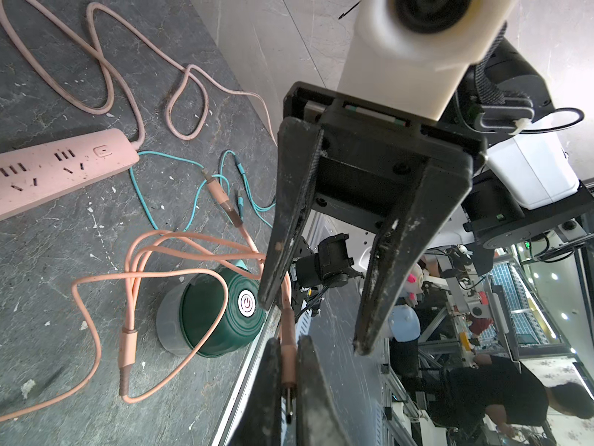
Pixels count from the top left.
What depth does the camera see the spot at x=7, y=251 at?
Maybe 20.8 centimeters.
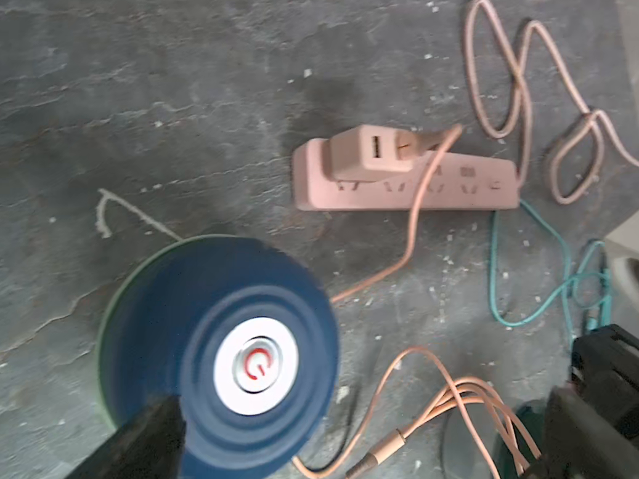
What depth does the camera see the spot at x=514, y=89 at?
Maybe 43.0 centimeters.
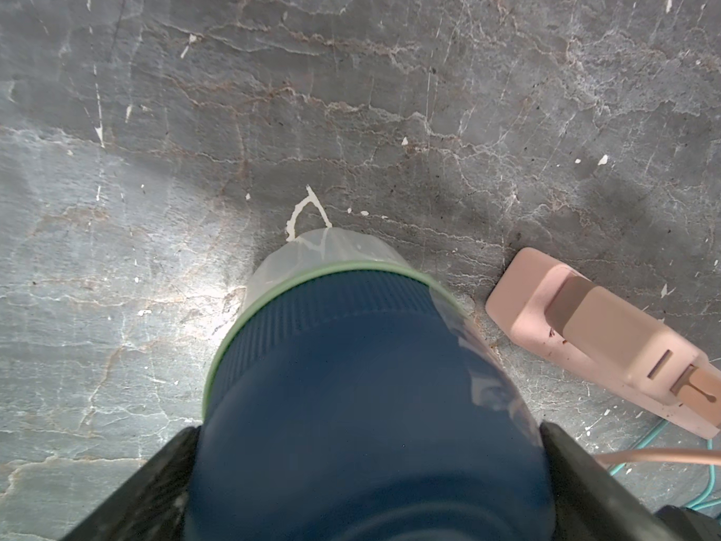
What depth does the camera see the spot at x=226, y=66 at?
Maybe 12.7 centimeters.
